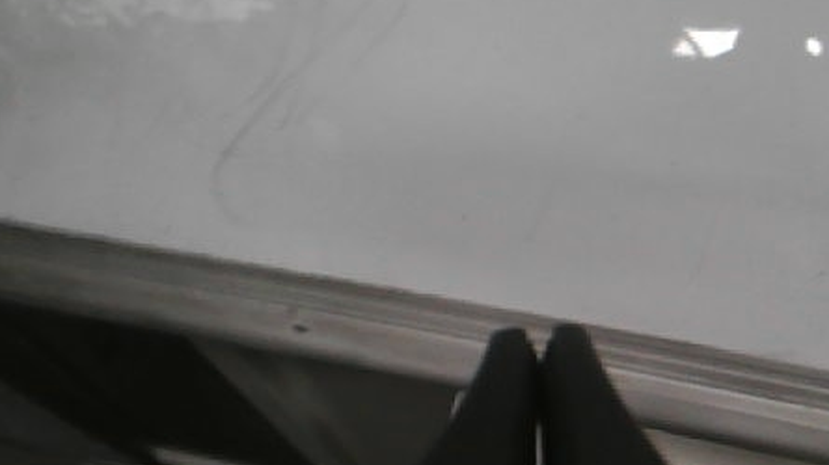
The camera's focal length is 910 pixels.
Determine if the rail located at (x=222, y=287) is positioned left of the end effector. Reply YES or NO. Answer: YES
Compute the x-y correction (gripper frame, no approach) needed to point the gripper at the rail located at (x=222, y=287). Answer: left: 7.7 centimetres; down: 3.9 centimetres
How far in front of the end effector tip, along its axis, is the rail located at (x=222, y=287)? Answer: ~9.8 centimetres
